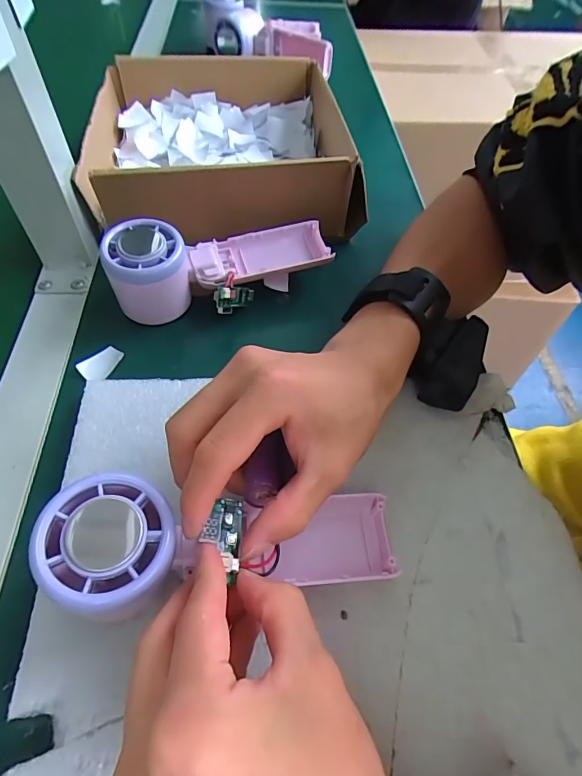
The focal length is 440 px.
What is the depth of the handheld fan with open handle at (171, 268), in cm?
32.6
